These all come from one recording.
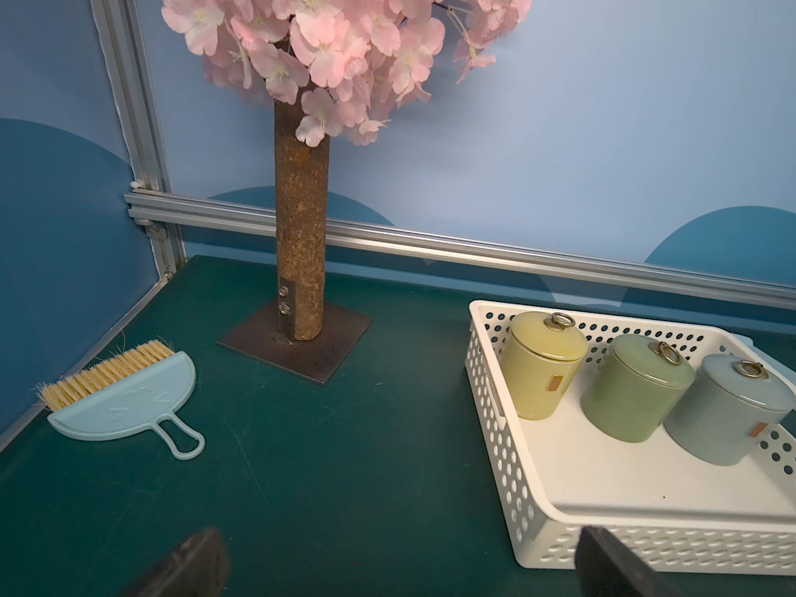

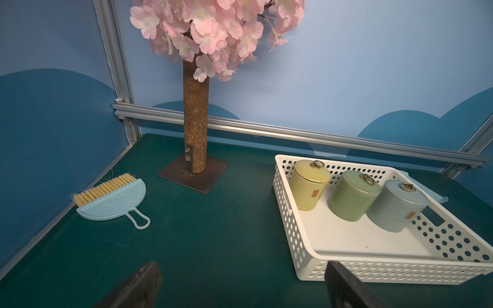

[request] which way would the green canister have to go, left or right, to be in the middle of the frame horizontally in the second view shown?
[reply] left
